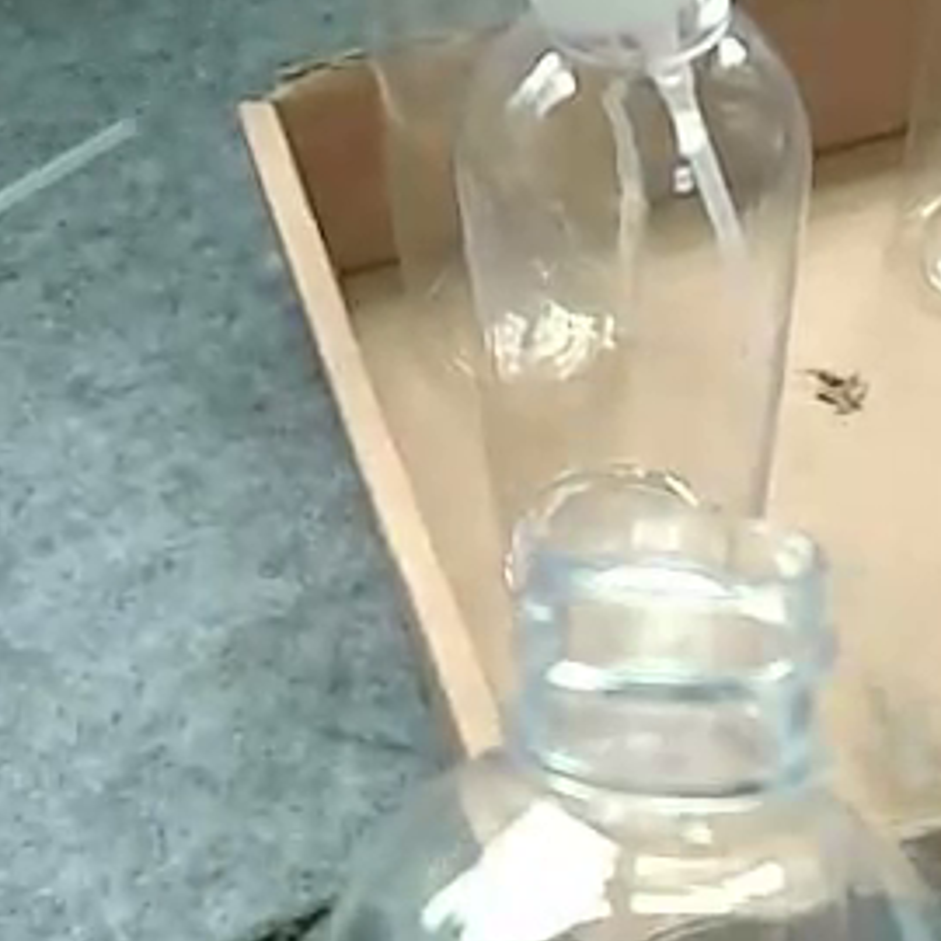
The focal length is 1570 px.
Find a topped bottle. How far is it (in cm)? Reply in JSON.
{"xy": [636, 137], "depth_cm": 16.9}
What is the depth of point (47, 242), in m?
0.300
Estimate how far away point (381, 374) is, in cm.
27.8
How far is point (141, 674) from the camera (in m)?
0.247
